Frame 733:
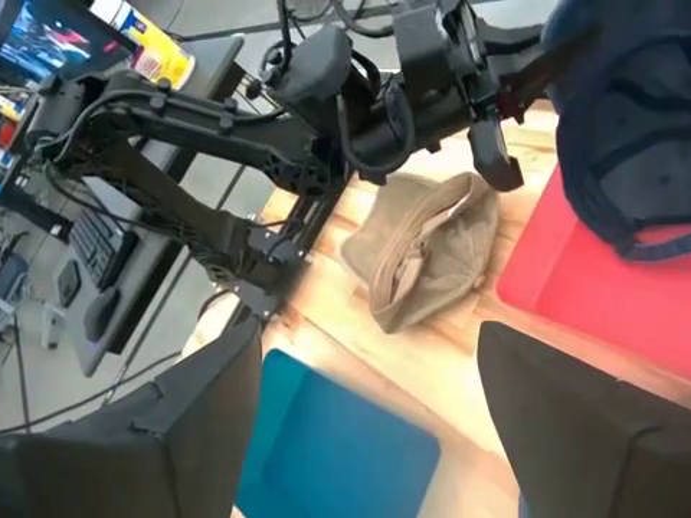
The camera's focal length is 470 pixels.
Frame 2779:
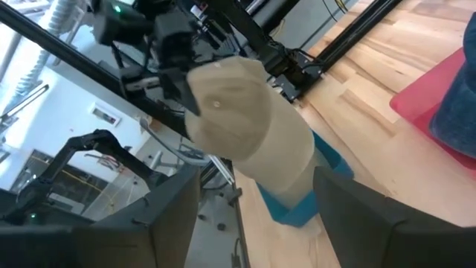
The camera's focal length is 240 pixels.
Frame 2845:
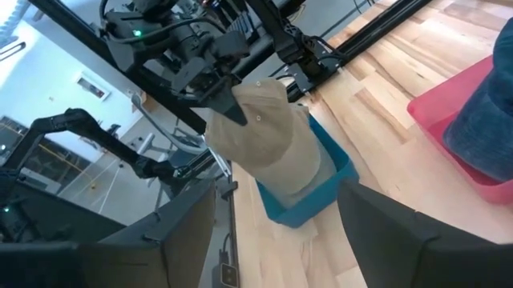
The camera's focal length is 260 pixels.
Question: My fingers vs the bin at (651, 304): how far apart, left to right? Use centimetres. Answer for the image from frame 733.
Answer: 26.9 to the right

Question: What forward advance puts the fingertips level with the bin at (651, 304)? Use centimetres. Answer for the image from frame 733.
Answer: 27.1

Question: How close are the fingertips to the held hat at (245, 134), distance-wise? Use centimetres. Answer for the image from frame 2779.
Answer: 23.6

